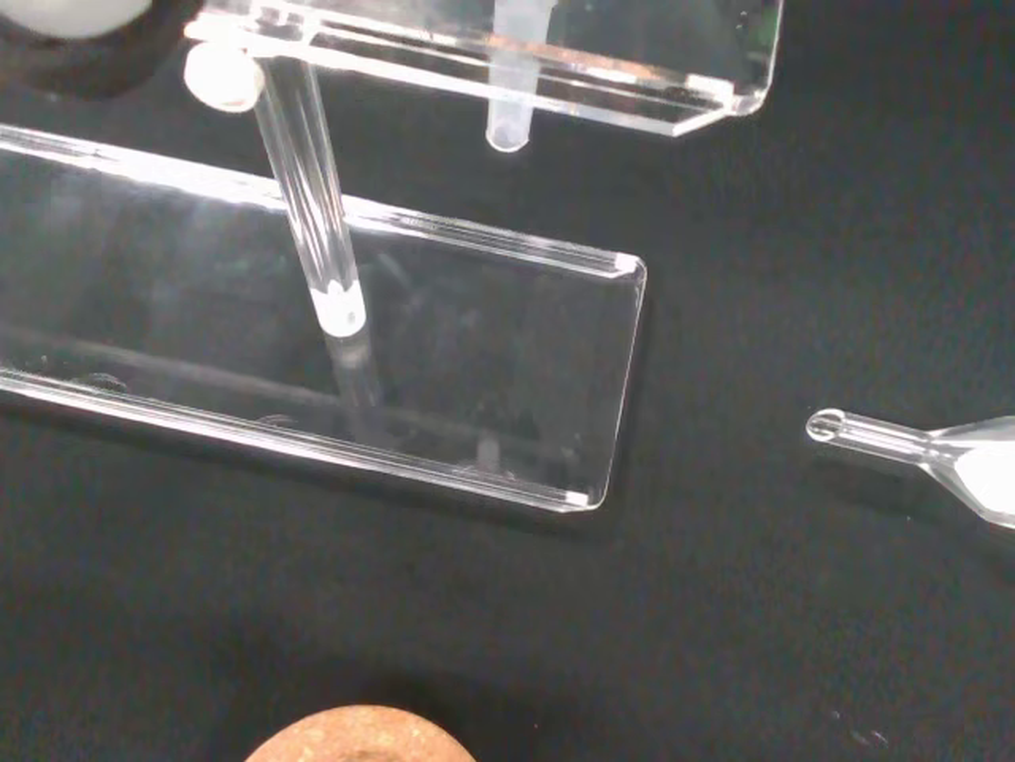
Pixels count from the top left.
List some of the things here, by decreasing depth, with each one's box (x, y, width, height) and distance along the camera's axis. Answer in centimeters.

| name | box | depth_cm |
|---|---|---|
| clear glass flask | [806, 408, 209, 121] | 31.3 |
| white round object | [184, 43, 81, 70] | 17.9 |
| translucent plastic tube | [487, 0, 70, 152] | 15.5 |

